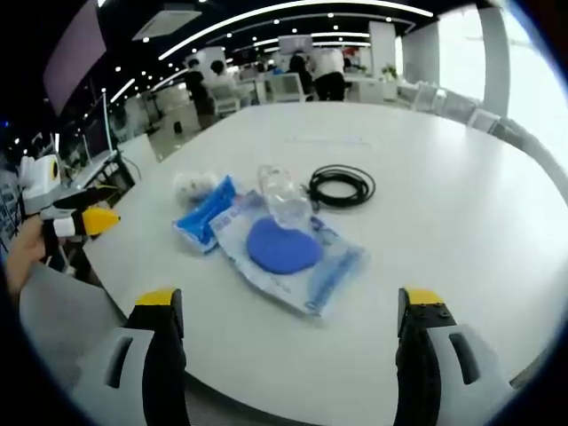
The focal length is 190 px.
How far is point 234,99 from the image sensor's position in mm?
2473

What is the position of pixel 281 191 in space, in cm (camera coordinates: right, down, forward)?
(-0.9, -2.6, 26.3)

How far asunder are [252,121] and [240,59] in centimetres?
308.2

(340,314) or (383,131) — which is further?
(383,131)

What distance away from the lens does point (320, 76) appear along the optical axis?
182.5cm

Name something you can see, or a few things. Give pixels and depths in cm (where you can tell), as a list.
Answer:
- cable coil (341,188)
- blue packet (206,216): 29.4 cm
- bottle (282,196): 25.6 cm
- cup (193,188): 31.2 cm
- blue disc (285,248): 23.8 cm

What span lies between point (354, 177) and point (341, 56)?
2473 millimetres

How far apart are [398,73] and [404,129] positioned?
2827mm

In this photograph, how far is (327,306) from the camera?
0.527 feet

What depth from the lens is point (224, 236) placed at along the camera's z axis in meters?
0.264

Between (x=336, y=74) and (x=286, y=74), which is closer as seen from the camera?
(x=336, y=74)

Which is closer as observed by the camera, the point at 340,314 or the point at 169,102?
the point at 340,314

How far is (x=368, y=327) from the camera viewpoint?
6.17 inches

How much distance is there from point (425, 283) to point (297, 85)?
8.175ft

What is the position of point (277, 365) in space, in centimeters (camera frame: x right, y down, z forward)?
(-1.1, 15.6, 14.1)

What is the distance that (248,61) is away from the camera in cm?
262.6

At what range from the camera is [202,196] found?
321mm

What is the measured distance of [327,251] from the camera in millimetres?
228
